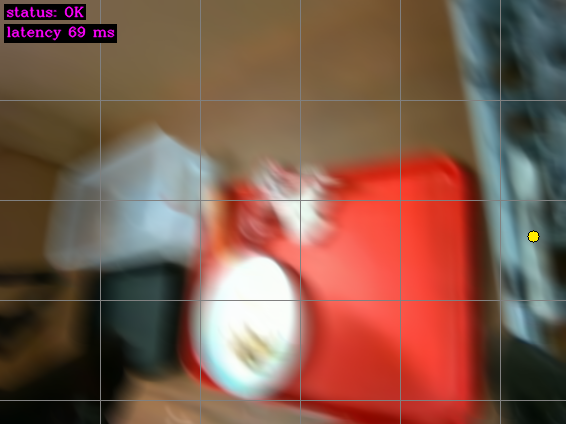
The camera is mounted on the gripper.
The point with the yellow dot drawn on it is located 32.6 centimetres from the end effector's fingertips.
